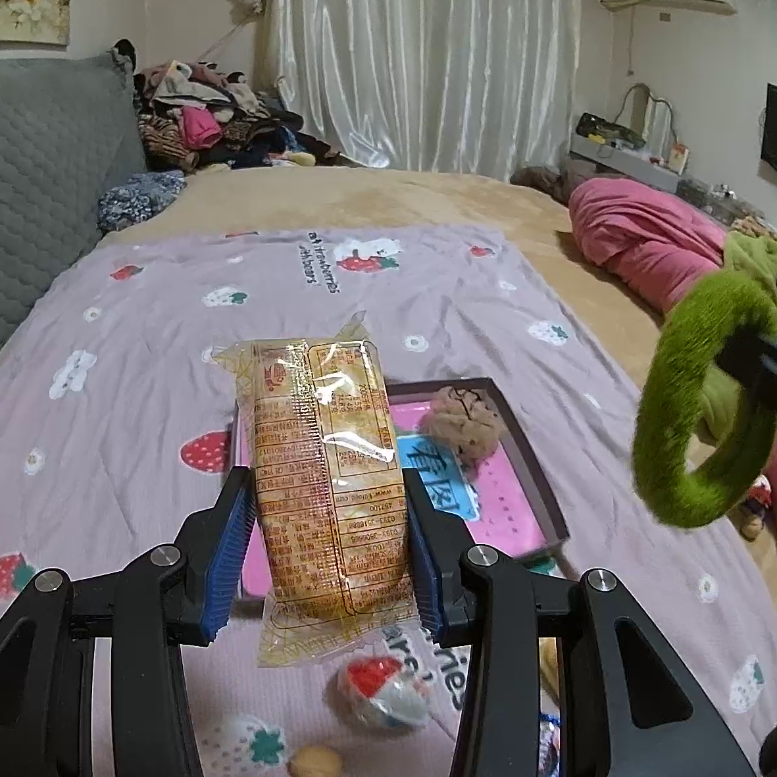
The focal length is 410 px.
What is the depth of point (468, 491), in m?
0.388
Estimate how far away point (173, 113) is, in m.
1.387
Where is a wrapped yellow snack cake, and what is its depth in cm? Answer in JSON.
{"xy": [325, 474], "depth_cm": 10.4}
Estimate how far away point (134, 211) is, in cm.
100.5
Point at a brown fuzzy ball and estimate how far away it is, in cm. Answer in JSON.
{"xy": [462, 426], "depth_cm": 39.4}
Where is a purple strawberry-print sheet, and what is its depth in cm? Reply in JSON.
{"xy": [125, 382], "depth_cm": 48.6}
